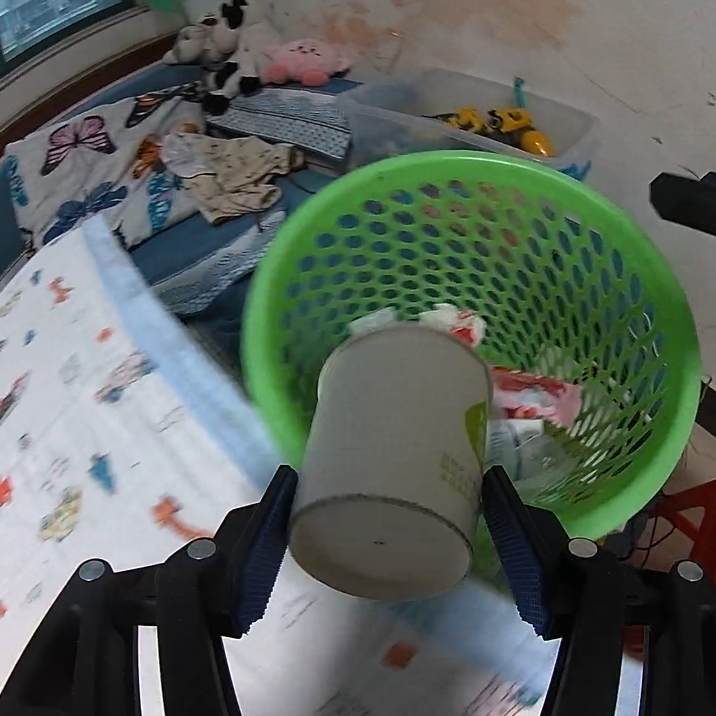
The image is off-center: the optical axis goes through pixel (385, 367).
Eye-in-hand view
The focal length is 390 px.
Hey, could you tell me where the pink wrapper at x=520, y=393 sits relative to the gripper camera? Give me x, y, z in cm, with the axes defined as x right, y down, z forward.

(10.0, 1.4, 28.2)

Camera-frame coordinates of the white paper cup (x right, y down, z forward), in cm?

(0.0, 3.1, 8.6)

